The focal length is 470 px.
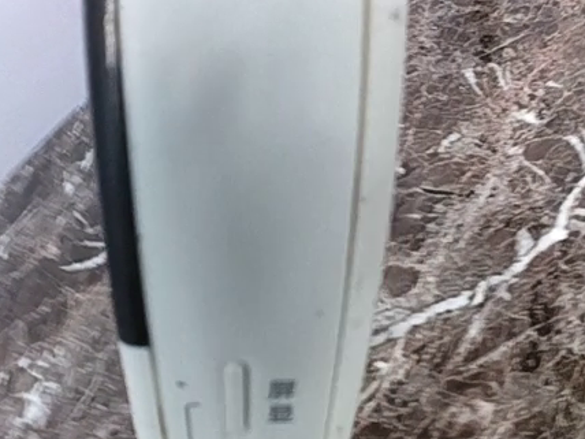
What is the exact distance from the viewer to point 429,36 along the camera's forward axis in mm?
282

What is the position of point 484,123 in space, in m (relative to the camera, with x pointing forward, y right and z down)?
(0.233, 0.102, -0.051)

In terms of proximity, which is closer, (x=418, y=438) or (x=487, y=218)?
(x=418, y=438)

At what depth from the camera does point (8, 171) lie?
16.10 inches

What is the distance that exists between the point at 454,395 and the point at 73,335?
0.213 meters

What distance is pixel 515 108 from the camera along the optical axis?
0.231 m

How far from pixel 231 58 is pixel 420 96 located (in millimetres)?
246

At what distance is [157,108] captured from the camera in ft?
0.108

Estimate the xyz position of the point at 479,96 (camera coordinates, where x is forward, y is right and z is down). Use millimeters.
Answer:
(243, 105, -69)

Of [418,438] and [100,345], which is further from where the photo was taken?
[100,345]

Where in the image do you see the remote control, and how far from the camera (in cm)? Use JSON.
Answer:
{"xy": [246, 200], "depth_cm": 3.6}

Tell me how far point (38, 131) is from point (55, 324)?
0.237 m

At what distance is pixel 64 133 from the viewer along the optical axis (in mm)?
380

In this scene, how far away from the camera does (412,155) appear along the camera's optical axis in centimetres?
23.8

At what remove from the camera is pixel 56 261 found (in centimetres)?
29.2

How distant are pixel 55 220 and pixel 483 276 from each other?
28.9 cm

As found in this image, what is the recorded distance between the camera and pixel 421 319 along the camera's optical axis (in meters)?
0.192
